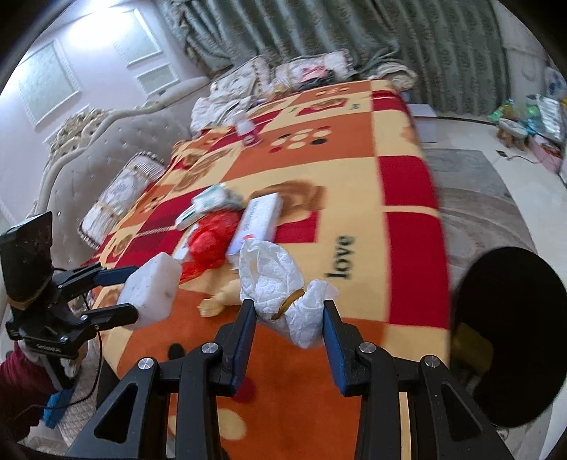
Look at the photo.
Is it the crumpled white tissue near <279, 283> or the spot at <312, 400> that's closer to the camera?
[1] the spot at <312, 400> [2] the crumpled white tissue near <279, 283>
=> 2
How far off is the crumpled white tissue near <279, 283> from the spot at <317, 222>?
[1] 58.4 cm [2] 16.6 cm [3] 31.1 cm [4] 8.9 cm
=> 2
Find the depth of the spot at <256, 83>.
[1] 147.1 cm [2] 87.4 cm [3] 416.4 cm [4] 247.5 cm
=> 1
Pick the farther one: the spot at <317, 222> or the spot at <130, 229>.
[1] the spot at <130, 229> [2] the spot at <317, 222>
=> 1
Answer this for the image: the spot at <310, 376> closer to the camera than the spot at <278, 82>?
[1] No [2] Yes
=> 2
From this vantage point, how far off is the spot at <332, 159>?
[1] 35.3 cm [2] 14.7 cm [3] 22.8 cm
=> 1
